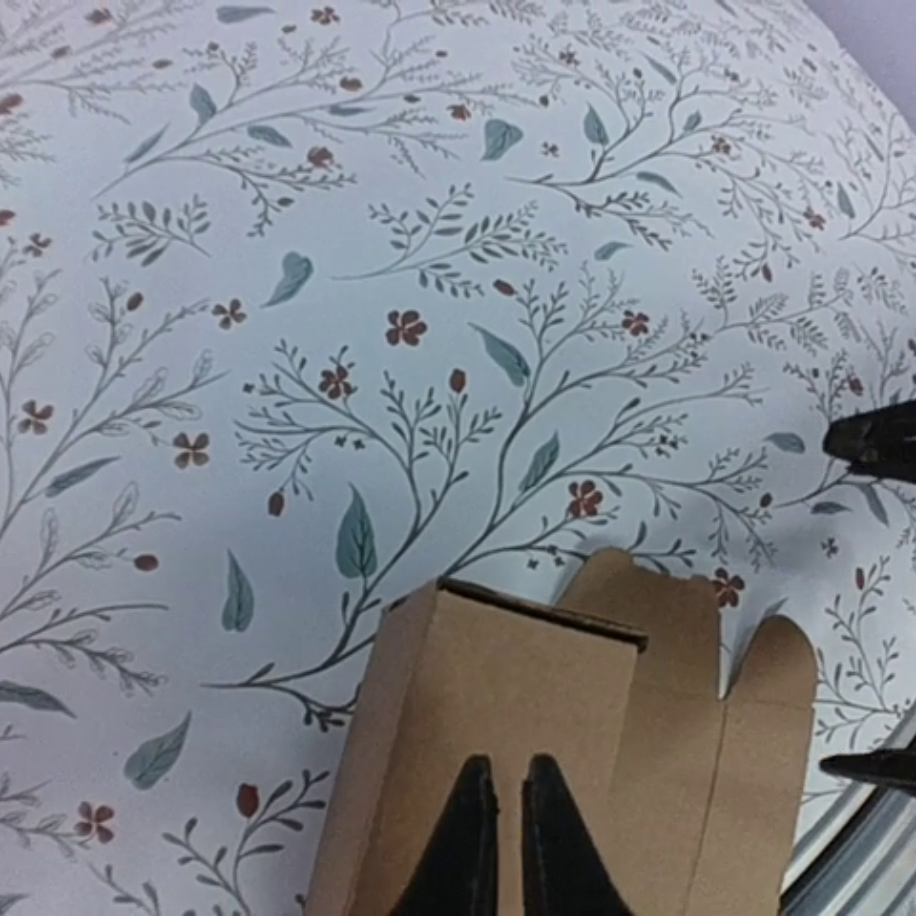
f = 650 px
<question>How big is the sideways gap from the hand to the cardboard at [474, 668], and which way?</question>
<answer>Left by 0.8 cm</answer>
<question>How far off is the cardboard at [474, 668] from whoever took this picture?</question>
<answer>Approximately 12.9 cm</answer>
